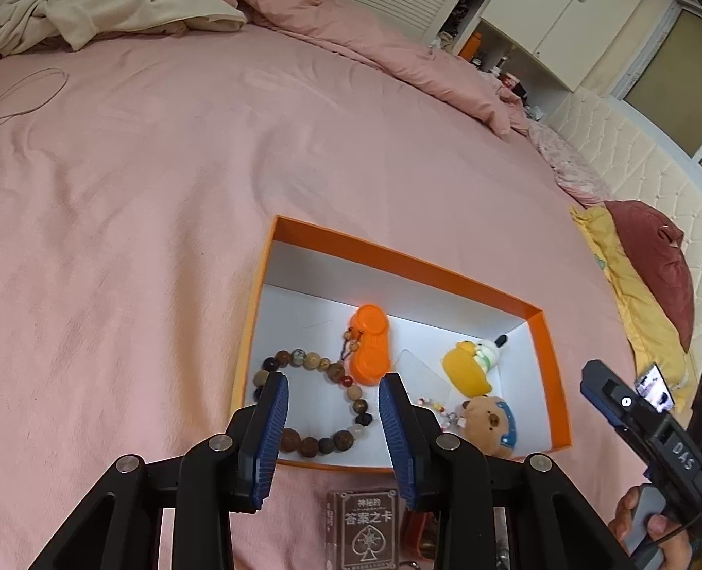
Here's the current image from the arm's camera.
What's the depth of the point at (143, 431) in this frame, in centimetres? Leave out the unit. 12.8
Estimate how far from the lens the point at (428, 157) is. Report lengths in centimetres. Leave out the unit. 41.4
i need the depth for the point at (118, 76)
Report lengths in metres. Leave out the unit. 0.263
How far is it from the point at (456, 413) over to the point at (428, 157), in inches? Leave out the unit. 13.5
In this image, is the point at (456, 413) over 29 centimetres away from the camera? No.
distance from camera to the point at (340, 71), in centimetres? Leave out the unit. 50.4
